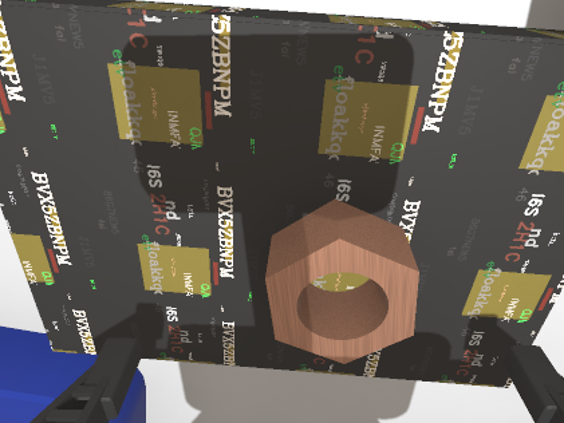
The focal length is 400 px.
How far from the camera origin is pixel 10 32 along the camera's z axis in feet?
0.32

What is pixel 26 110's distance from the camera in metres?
0.11

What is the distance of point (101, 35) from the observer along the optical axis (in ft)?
0.31

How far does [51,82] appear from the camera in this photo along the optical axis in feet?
0.33

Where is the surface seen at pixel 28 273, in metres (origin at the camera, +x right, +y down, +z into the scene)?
(-0.084, 0.021, 0.134)

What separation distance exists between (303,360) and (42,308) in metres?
0.10

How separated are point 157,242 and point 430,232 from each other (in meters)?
0.08

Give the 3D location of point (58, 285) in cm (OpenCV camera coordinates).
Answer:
(-7.5, 2.5, 13.6)

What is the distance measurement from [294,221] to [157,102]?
0.05 m

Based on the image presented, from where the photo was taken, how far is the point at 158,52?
3.80 inches

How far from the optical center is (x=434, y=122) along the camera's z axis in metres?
0.10

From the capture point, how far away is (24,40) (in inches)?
3.83

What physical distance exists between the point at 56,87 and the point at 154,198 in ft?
0.12

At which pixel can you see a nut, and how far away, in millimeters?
(344,312), 121 millimeters

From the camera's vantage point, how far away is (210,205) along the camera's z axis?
0.12 metres

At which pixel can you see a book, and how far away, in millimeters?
(276, 130), 104 millimeters
